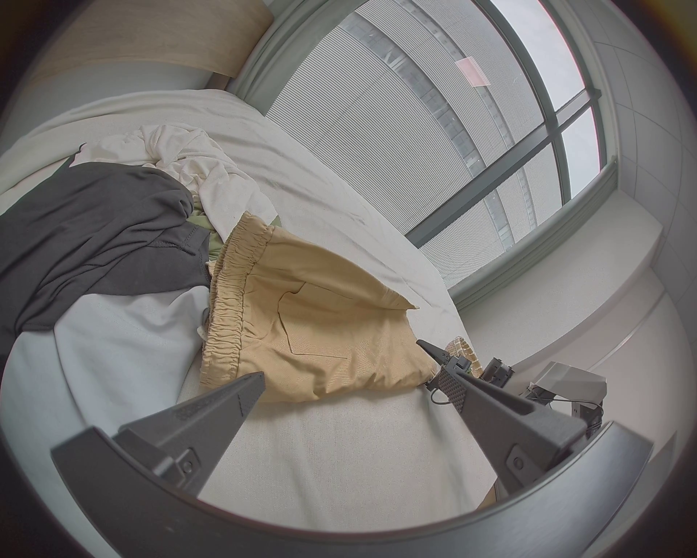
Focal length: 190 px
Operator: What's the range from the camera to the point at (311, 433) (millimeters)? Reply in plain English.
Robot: The depth of the point at (311, 433) is 178 mm.
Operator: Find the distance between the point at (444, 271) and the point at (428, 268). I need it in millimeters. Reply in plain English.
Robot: The estimated distance from the point at (428, 268) to the point at (444, 271) is 500 mm.
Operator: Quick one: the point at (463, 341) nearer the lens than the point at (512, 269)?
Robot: yep
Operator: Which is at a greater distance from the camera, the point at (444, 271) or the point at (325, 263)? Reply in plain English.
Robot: Seen from the camera, of the point at (444, 271) and the point at (325, 263) the further one is the point at (444, 271).
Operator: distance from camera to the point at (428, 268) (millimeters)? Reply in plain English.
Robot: The point at (428, 268) sits 1250 mm from the camera.
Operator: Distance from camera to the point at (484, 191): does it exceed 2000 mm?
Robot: nope
